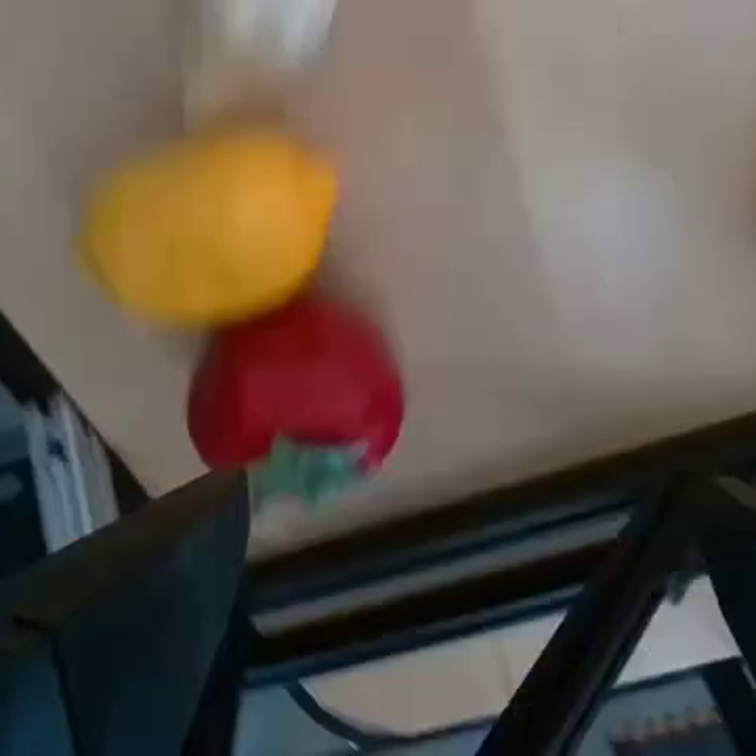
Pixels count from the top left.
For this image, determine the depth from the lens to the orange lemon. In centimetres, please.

17.9 cm.

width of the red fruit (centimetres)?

6.8 cm.

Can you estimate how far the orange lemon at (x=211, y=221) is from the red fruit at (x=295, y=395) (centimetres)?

5.5 cm.

